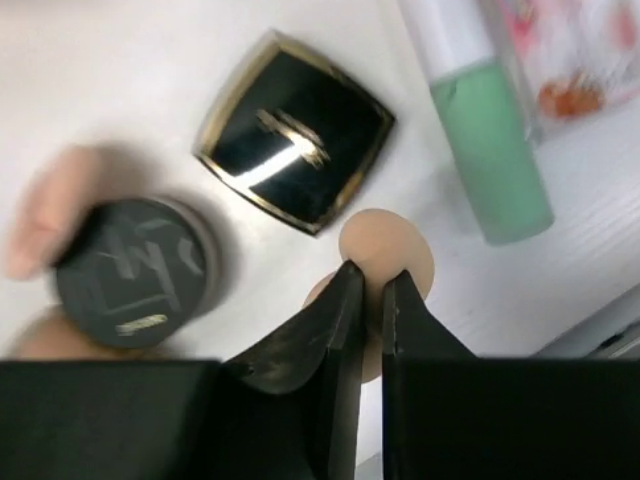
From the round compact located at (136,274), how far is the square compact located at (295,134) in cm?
Approximately 8.5cm.
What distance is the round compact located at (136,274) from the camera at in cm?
Approximately 20.7cm.
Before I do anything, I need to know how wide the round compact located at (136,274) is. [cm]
Approximately 6.4cm.
